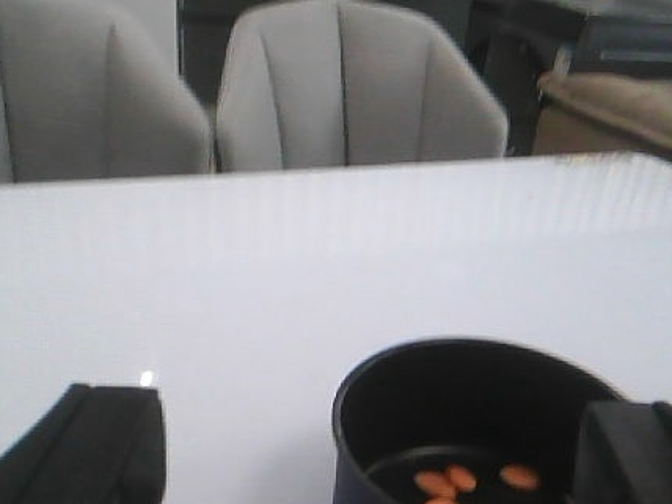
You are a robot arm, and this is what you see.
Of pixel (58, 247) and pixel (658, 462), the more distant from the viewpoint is pixel (58, 247).
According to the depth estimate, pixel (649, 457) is 9.0 centimeters from the camera.
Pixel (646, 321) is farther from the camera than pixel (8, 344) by 10.4 centimeters.
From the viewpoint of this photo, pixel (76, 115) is 109.4 centimeters away.
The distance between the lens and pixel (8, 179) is 110.5 centimeters.
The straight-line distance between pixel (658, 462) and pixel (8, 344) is 55.9 centimeters.
